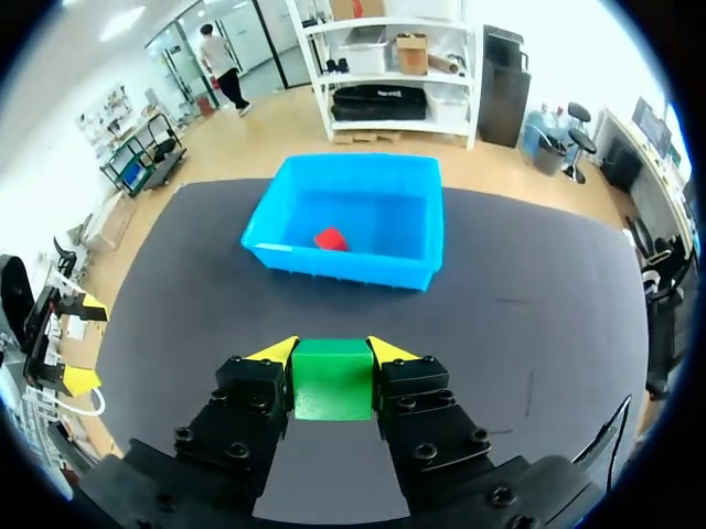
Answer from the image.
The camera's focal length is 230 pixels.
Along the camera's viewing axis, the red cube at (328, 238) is 1.0 feet out.
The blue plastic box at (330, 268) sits 0.9 feet from the camera.
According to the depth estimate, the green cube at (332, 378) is 0.3 feet from the camera.
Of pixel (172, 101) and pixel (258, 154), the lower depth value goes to pixel (258, 154).
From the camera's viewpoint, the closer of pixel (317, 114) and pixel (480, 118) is pixel (480, 118).
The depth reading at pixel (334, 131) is 5.5 feet.
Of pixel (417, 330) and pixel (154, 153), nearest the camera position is pixel (417, 330).
